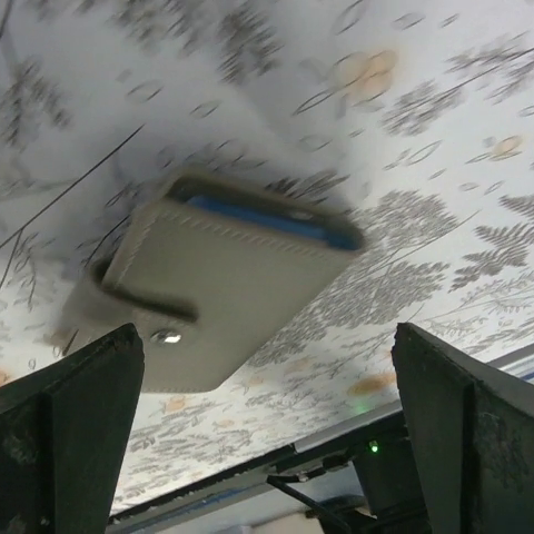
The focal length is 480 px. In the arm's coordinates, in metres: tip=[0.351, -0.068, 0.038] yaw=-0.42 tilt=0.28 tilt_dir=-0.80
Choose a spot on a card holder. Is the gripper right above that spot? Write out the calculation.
Card holder: at (211, 277)
Spot straight below the gripper: (254, 288)
Offset right in the picture ≈ -0.013 m
Offset up in the picture ≈ 0.010 m
Picture right, in the arm's axes = (cos(yaw), sin(yaw)) = (cos(-0.42), sin(-0.42)) = (0.913, -0.408)
Picture up, in the arm's axes = (-sin(yaw), cos(yaw)) = (0.408, 0.913)
Move = offset right × picture right + offset up × picture up = -0.013 × (0.913, -0.408) + 0.010 × (0.408, 0.913) = (-0.008, 0.014) m
Target = tip + move = (0.351, -0.068) + (-0.008, 0.014) = (0.343, -0.054) m
Distance to move = √((-0.008)² + 0.014²) = 0.016 m
Lined up (within 0.02 m)? 0.016 < 0.02, so yes
